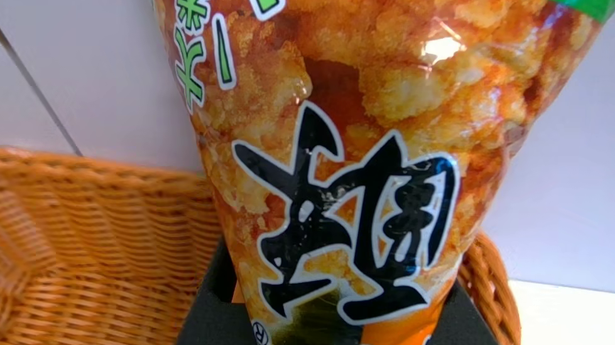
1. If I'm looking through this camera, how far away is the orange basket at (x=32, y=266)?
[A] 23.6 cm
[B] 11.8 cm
A
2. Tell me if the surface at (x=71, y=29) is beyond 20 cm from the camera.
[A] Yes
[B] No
B
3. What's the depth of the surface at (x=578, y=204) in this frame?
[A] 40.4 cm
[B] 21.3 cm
B
